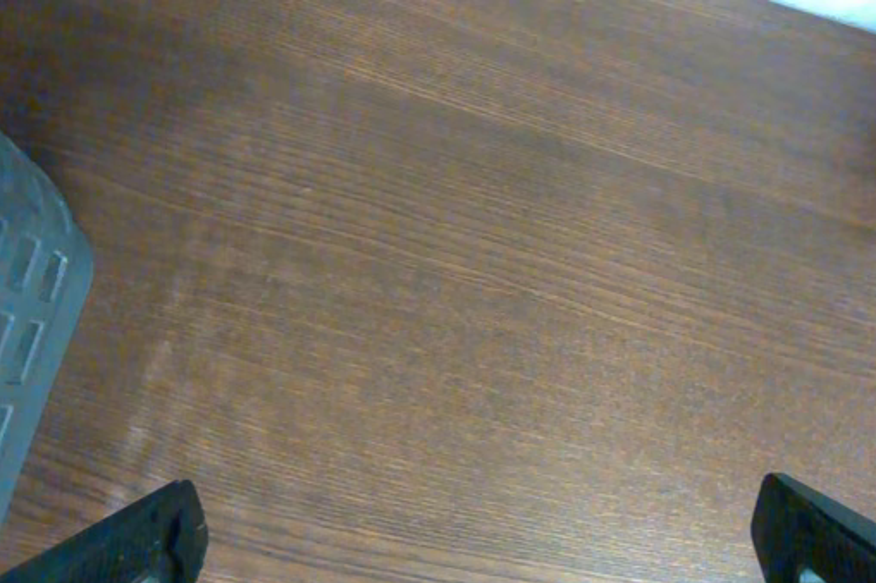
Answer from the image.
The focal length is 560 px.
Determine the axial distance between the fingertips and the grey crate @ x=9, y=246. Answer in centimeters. In the gripper's forward direction, the gap from the tips to the grey crate @ x=9, y=246 measures 13 cm.
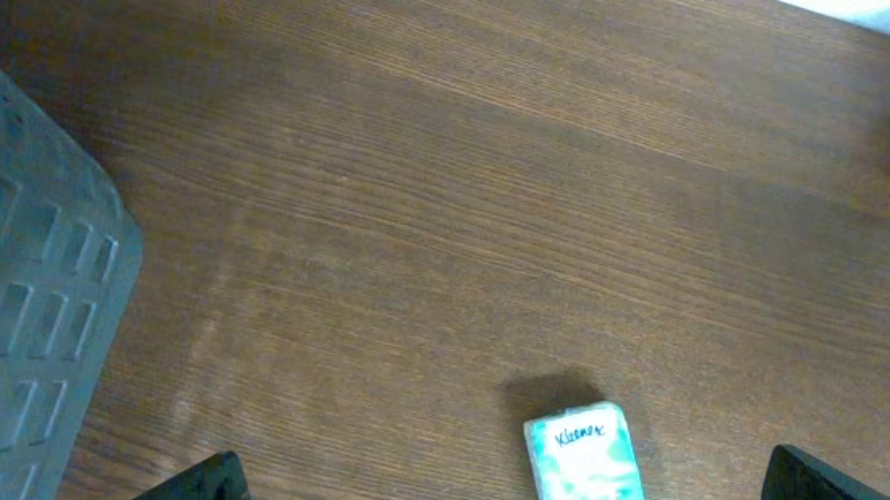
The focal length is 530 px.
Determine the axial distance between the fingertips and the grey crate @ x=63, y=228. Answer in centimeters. In the gripper's forward direction, the gap from the tips to the grey crate @ x=63, y=228 measures 13 cm.
